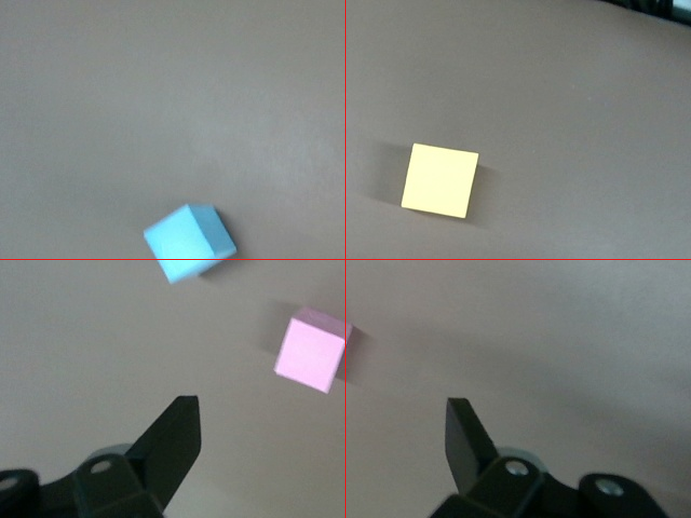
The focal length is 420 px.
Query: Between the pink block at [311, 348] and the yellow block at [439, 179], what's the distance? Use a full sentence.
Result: The actual distance between the pink block at [311, 348] and the yellow block at [439, 179] is close to 21.1 cm.
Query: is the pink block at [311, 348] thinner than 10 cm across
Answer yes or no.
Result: Yes.
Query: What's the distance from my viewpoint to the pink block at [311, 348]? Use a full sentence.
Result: The camera sees the pink block at [311, 348] at a depth of 43.3 cm.
